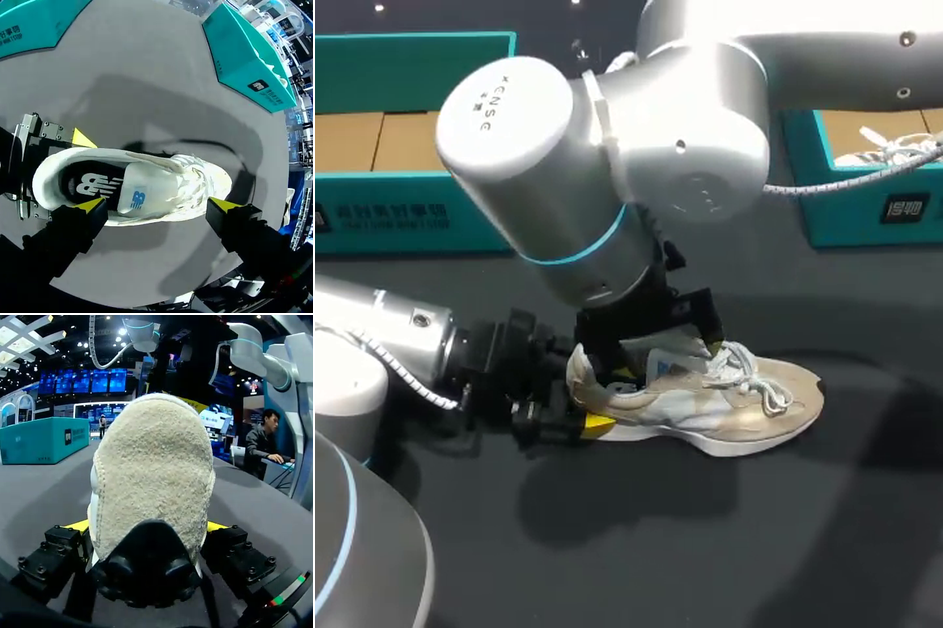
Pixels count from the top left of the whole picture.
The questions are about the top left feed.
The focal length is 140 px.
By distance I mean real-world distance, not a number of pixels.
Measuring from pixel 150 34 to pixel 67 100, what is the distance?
0.253 metres

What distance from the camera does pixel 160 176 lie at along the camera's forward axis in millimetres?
148

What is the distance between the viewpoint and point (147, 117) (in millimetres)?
235

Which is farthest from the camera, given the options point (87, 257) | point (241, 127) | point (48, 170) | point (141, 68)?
point (241, 127)

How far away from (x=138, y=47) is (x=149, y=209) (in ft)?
1.017

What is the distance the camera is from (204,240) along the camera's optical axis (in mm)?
269

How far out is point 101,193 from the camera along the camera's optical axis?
0.536 feet

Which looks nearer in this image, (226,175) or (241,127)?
(226,175)

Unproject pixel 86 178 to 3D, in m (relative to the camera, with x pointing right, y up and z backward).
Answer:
(-0.087, -0.028, -0.157)

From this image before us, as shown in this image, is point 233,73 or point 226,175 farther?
point 233,73

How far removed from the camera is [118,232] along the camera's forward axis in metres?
0.205

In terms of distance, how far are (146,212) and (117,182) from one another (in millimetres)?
57

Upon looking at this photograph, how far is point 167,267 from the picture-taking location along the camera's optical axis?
0.761ft

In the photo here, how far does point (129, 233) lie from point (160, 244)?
0.222 ft

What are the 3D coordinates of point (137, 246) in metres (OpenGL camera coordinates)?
(-0.034, -0.164, -0.215)

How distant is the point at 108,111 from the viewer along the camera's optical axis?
8.32 inches

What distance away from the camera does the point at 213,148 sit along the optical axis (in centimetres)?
28.4
